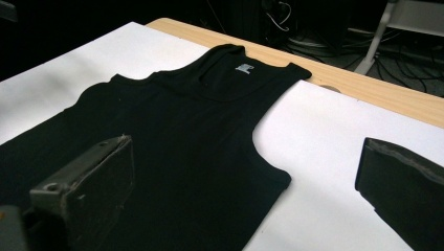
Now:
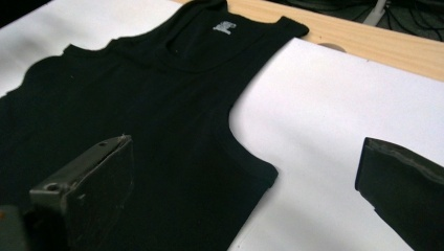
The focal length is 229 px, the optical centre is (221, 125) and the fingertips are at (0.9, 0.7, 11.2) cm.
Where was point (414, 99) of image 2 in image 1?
[393, 130]
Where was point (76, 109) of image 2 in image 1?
[125, 125]
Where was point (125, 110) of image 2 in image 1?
[166, 127]
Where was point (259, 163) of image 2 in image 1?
[275, 170]
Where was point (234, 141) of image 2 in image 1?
[256, 154]
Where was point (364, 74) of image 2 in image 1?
[356, 110]
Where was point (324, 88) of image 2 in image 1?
[325, 119]
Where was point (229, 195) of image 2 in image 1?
[253, 193]
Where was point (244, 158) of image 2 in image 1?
[264, 167]
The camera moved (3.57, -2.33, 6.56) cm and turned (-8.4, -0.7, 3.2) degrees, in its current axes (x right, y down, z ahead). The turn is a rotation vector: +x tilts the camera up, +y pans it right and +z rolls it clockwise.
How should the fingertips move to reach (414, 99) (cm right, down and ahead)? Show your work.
Match in image 1: (393, 130)
Lens distortion: small
With the camera's turn undone = (393, 130) rotated by (8.4, 0.7, -3.2) degrees = (398, 86)
Shift in x = 398 − 414 = -16 px
Pixels from centre = 398 − 221 = 177 px
Depth = (focal length × move right − pixels from centre × move ahead) ÷ shift = (229 × 3.57 − 177 × 6.56) ÷ (-16) = (817.53 − 1161.12) ÷ (-16) = -343.59 ÷ (-16) = 21.5 cm
Right of the camera ≈ 18.3 cm
Down from the camera ≈ -2.4 cm
Offset = (right, down, depth) − fingertips = (18.3, -2.4, 21.5) − (0.9, 0.7, 11.2) = (17.4, -3.1, 10.3) cm
Would the fingertips close on that exact spot? no
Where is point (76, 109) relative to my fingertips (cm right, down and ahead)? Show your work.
Match in image 1: (125, 125)
Lens distortion: small
With the camera's turn undone = (125, 125) rotated by (8.4, 0.7, -3.2) degrees = (127, 97)
Shift in x = 127 − 76 = 51 px
Pixels from centre = 127 − 221 = -94 px
Depth = (focal length × move right − pixels from centre × move ahead) ÷ shift = (229 × 3.57 − (-94) × 6.56) ÷ 51 = (817.53 − (-616.64)) ÷ 51 = 1434.17 ÷ 51 = 28.1 cm
Right of the camera = (x − centre x) × depth ÷ focal length = (76 − 221) × 28.1 ÷ 229 = -17.8 cm
Down from the camera = (y − centre y) × depth ÷ focal length = (109 − 125) × 28.1 ÷ 229 = -2.0 cm
Offset = (right, down, depth) − fingertips = (-17.8, -2.0, 28.1) − (0.9, 0.7, 11.2) = (-18.7, -2.7, 16.9) cm
Would the fingertips close on that exact spot? no
